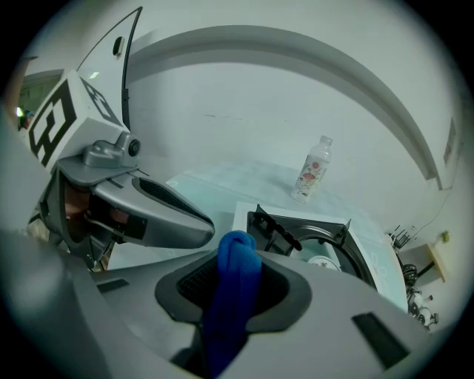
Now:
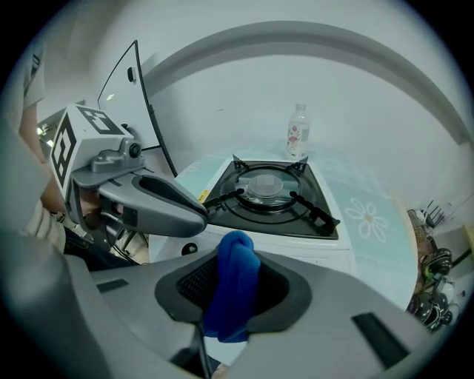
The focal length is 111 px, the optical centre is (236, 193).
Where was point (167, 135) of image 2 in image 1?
[139, 132]
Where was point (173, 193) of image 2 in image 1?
moved
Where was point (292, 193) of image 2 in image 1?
hidden
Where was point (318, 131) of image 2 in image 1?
hidden
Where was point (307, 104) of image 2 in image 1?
[310, 132]
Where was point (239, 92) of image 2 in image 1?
[240, 101]
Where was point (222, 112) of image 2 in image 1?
[214, 119]
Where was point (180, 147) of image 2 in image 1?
[152, 150]
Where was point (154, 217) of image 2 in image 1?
on the gripper
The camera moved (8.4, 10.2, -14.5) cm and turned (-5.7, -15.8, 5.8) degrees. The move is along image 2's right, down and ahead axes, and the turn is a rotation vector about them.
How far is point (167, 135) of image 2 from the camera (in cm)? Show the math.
In image 1: (139, 132)
Lens distortion: too large to triangulate
Estimated depth ≈ 102.0 cm
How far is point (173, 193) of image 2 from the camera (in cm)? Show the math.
In image 1: it moved, so can't triangulate
Estimated depth ≈ 12.1 cm
